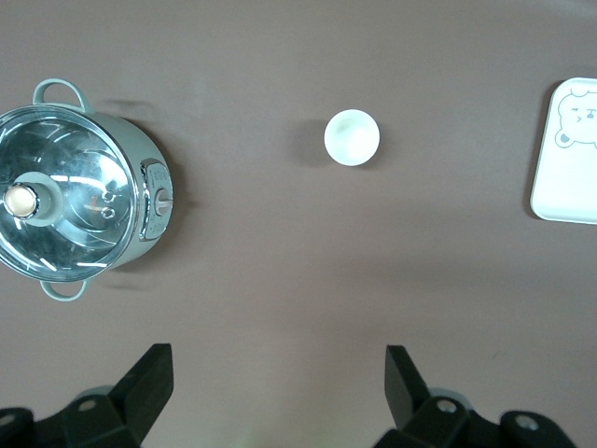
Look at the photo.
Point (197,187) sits 61.1 cm from the camera.
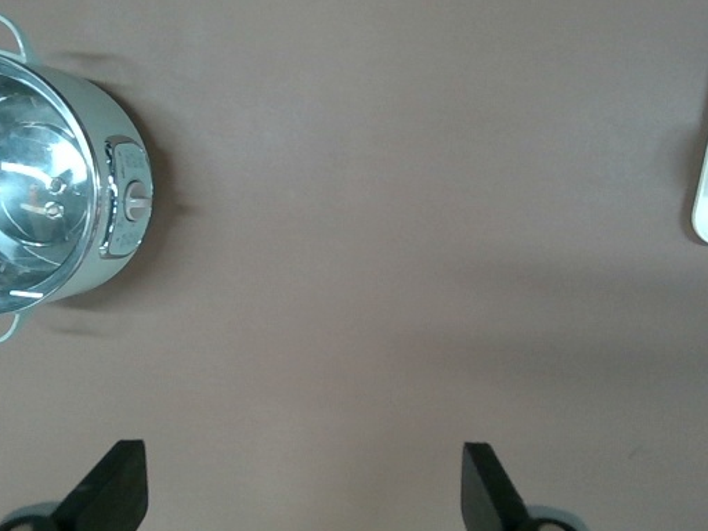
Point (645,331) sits 60.7 cm from the camera.
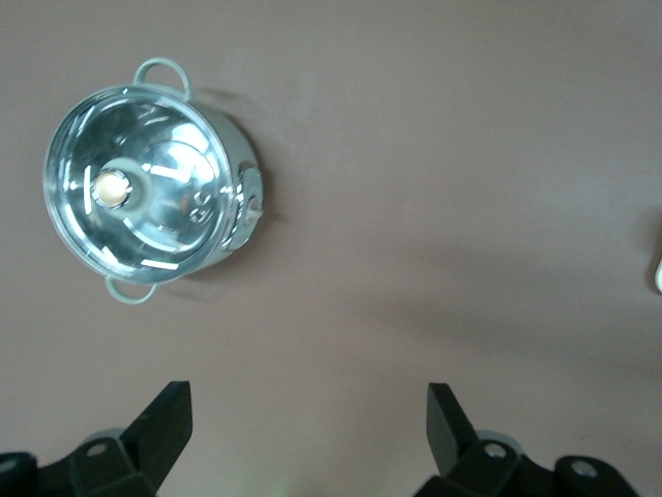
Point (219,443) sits 69.1 cm from the camera.
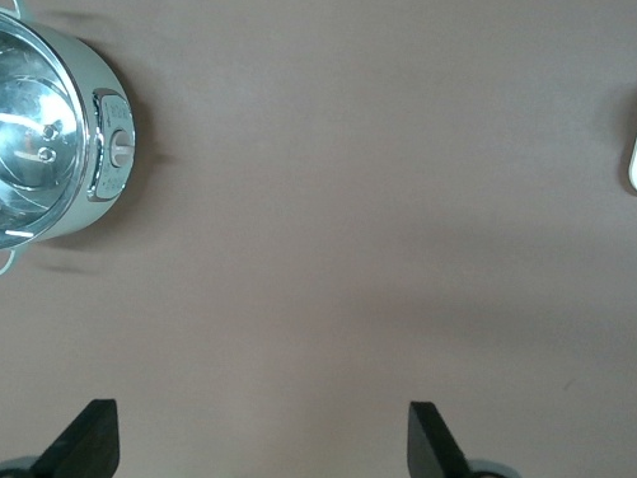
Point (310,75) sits 58.5 cm from the camera.
